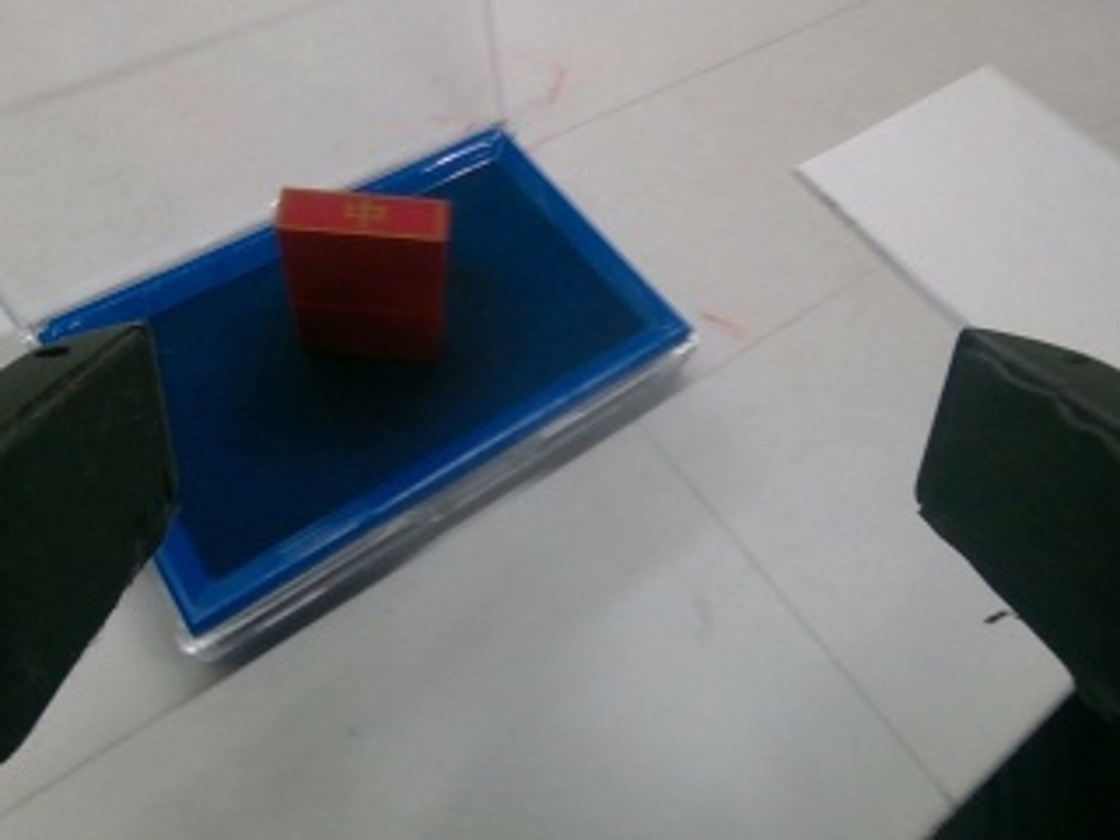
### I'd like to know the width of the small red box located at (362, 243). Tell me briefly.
3.2 centimeters wide.

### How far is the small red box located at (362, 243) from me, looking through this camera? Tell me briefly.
Estimated at 14.9 centimeters.

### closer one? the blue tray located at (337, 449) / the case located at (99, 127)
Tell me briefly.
The blue tray sits closer.

